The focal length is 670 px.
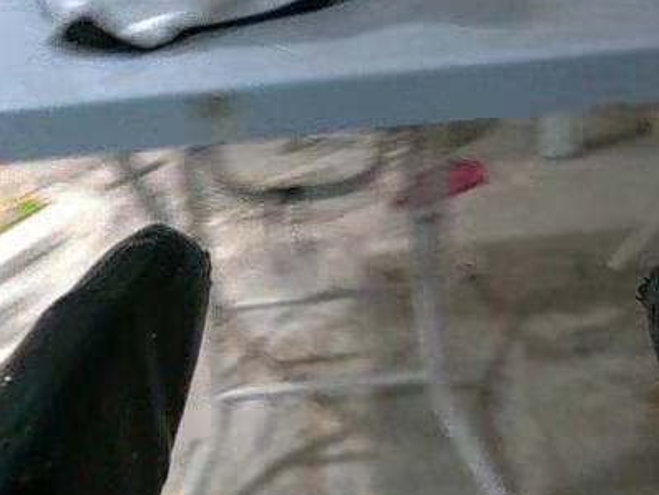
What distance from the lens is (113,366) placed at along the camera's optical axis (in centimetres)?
7.1

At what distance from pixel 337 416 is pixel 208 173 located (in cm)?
44.4

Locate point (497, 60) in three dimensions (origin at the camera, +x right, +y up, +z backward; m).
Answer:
(0.119, 0.133, -0.472)

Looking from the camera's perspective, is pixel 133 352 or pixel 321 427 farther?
pixel 321 427

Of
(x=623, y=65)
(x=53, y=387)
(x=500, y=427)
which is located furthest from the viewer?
(x=500, y=427)

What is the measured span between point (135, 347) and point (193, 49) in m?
0.526

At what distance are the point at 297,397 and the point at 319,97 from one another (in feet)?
2.490

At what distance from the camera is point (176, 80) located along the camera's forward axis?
512mm

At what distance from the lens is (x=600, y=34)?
0.488 m

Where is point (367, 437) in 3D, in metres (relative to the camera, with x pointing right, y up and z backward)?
(0.061, -0.300, -1.066)

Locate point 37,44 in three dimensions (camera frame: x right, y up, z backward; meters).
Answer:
(-0.276, 0.193, -0.655)

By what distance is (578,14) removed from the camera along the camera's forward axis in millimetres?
532

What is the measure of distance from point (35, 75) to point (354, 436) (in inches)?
28.42

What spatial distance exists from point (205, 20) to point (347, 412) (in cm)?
72.2

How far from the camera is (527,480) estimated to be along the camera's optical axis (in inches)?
37.57

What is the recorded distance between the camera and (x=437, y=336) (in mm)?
980

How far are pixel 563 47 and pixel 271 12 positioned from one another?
10.37 inches

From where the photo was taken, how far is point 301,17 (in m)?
0.601

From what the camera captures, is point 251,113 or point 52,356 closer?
point 52,356

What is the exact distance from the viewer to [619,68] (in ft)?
1.547

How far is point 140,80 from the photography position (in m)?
0.523

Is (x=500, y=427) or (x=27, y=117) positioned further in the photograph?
(x=500, y=427)

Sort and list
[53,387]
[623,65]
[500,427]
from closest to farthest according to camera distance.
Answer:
1. [53,387]
2. [623,65]
3. [500,427]
